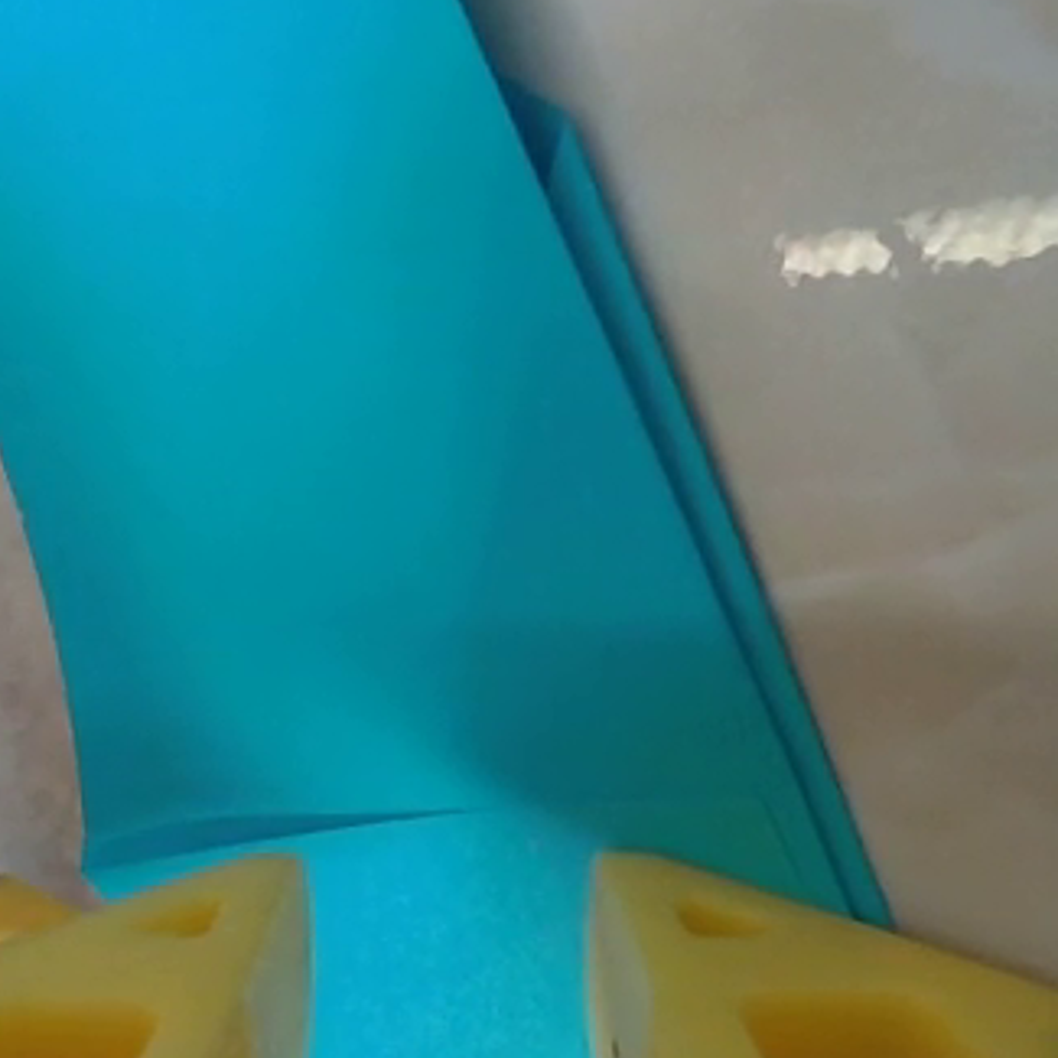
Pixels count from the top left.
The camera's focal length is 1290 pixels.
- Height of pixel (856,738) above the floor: 0.00 m
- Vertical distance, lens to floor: 0.06 m
